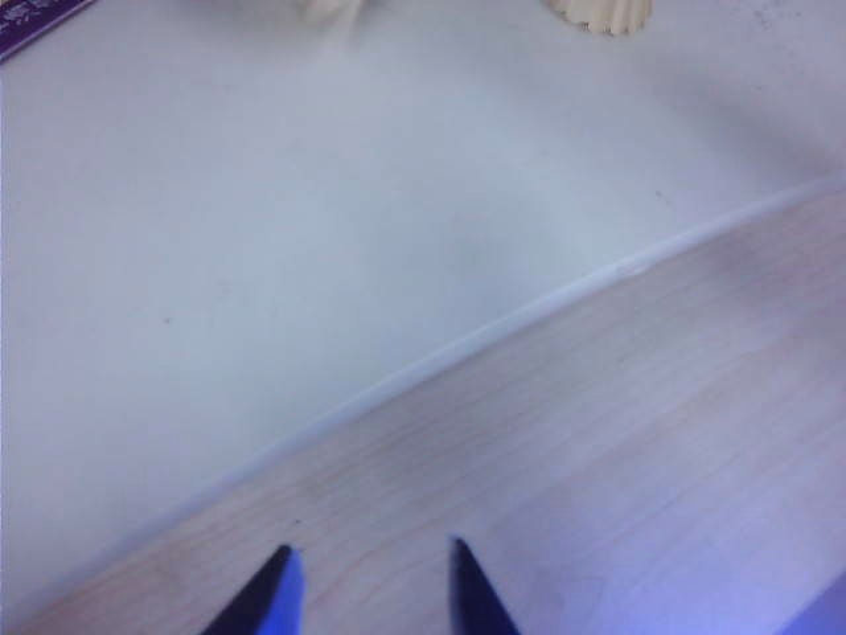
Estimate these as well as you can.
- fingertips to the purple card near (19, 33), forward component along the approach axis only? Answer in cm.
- Around 21.3cm forward.
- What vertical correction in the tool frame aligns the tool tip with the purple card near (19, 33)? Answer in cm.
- You'd move 6.3cm up.
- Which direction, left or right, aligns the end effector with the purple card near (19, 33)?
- Looks like left.
